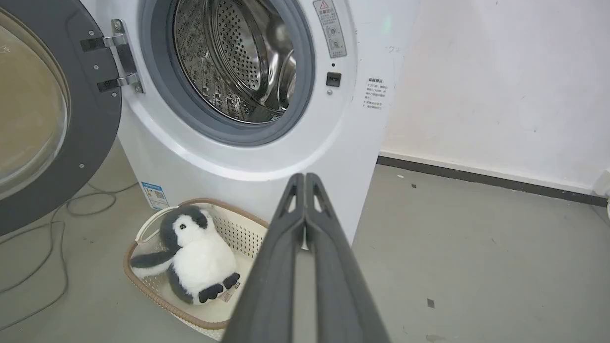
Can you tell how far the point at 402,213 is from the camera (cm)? 83.5 cm
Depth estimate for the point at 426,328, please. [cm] 55.1 cm
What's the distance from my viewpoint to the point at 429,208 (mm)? 856 mm
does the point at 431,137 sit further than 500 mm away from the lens yep
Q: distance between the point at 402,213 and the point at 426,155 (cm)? 27.7 cm
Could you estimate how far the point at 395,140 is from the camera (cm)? 95.3 cm
